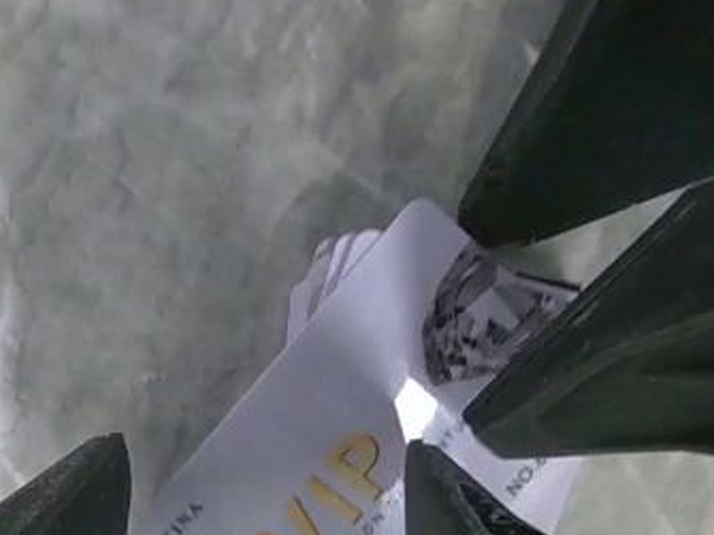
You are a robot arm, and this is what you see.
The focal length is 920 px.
What's the range from the camera to the spot at pixel (433, 416)?

Around 16 cm

Depth order question: does the spot at pixel (568, 192) come after the spot at pixel (604, 278) going away from the camera?

Yes

I'd like the distance from the camera to the spot at pixel (606, 352).

Around 11 cm

Estimate the camera's range to the spot at pixel (397, 519).

Around 16 cm

What's the as-the-crow-flies distance from the spot at pixel (397, 519) to the spot at pixel (337, 43)?

Around 8 cm

